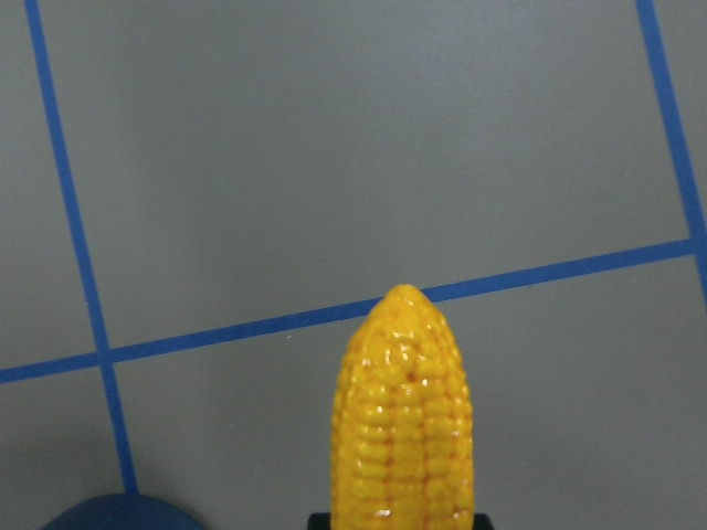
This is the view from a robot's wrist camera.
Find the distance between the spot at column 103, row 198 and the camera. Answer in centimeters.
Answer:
35.7cm
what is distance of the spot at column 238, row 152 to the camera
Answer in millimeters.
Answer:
344mm
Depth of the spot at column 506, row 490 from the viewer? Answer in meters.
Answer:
0.325m
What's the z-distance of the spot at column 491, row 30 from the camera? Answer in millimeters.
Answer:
322mm
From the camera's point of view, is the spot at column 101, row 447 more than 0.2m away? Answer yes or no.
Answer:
yes
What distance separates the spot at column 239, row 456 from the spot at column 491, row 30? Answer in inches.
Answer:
12.8in
